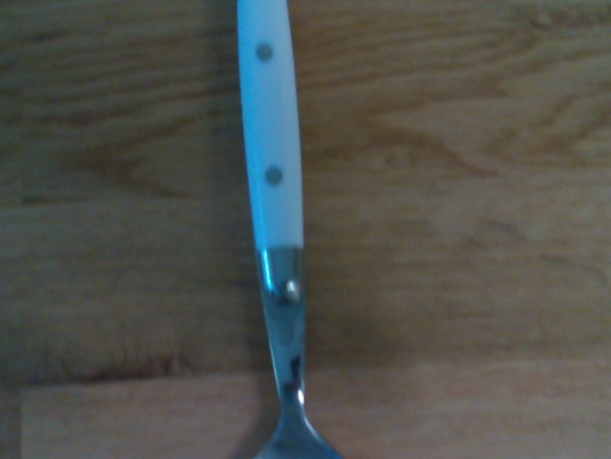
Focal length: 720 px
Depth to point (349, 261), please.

0.209 m

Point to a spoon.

(274, 135)

